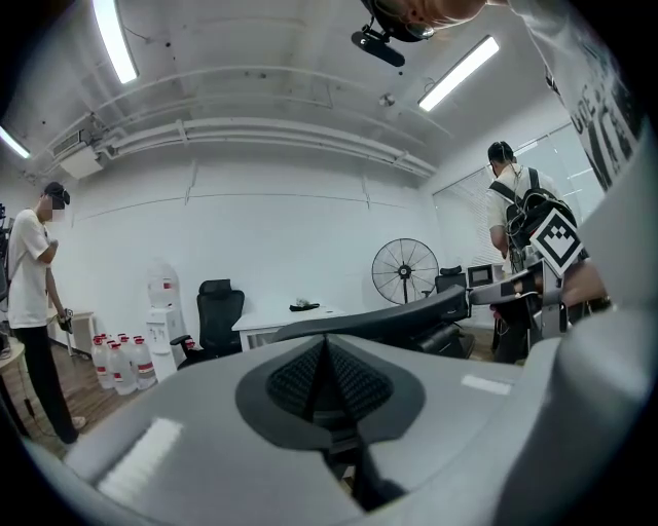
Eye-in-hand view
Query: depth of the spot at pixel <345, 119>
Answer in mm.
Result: 2122 millimeters from the camera.
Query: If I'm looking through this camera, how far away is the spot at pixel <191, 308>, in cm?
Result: Estimated at 128.3 centimeters.
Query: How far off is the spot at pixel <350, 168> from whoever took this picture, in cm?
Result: Roughly 226.1 centimeters.
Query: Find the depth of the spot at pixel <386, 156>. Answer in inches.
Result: Maybe 77.5 inches.
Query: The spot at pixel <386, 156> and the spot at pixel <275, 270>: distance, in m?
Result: The distance is about 2.226 meters.
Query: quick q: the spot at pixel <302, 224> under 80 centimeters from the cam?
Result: No
